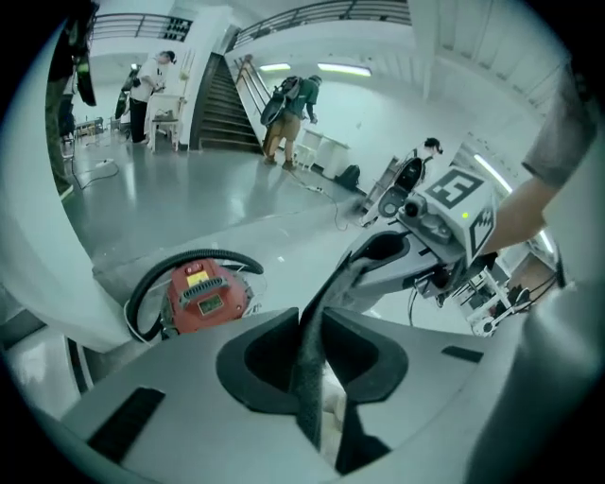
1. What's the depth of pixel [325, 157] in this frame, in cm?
292.3 centimetres
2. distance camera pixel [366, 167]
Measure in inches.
103.3 inches
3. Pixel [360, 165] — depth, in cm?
267.5 centimetres
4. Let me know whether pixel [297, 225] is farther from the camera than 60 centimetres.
yes
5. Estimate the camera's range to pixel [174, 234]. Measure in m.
0.537 metres
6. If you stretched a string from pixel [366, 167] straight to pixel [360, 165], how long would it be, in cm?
12.8 centimetres
